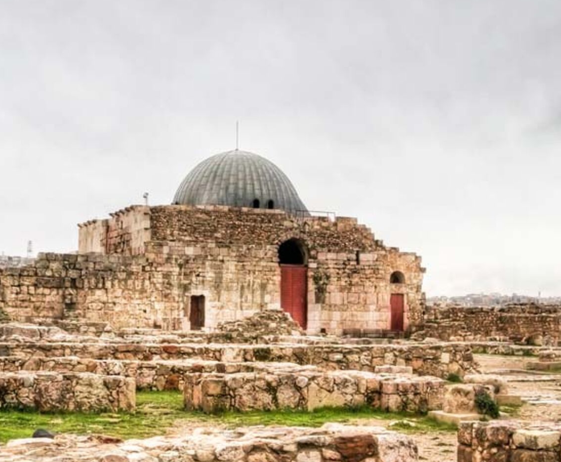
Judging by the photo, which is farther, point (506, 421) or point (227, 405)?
point (227, 405)

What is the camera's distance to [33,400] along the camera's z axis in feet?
32.2

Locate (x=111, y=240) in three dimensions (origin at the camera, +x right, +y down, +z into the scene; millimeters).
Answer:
(-5919, 330, 29668)

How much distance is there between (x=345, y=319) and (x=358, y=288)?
1.18 m

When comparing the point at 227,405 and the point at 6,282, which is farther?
the point at 6,282

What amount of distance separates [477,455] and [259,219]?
2195 centimetres

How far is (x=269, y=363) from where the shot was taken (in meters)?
13.6

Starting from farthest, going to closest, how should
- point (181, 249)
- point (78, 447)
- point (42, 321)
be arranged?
point (181, 249), point (42, 321), point (78, 447)

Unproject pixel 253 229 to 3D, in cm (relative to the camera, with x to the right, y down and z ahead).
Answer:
(-92, -6, 2859)

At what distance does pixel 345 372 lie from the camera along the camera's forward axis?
11.9m

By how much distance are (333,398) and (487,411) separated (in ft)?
6.42

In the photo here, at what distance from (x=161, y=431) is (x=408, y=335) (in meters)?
23.2

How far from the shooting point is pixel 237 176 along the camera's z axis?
118 ft

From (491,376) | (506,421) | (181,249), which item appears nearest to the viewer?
(506,421)

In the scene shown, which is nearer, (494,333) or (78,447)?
(78,447)

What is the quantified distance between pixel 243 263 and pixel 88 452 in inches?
880

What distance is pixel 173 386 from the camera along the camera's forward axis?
1289cm

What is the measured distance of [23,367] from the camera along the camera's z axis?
39.1 feet

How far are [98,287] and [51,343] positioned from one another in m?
10.7

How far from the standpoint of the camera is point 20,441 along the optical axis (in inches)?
224

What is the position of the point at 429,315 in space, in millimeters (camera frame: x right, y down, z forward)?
(5774, 3293, 33196)

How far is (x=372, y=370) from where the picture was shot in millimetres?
14988

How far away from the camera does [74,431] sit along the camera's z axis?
838 cm
